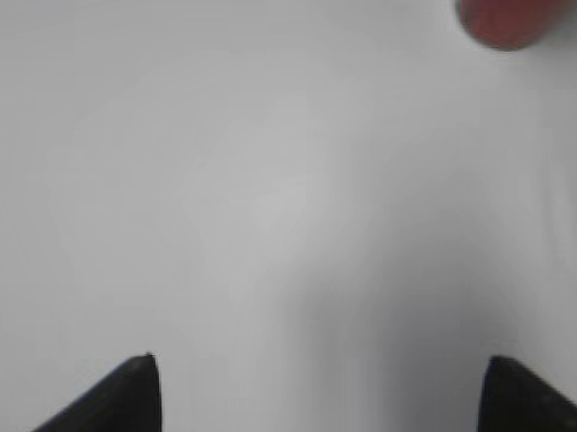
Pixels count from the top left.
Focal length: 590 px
alignment move for the red drink can in inches? Answer in a sentence.
=> Correction is 3.4 inches right and 3.1 inches up.
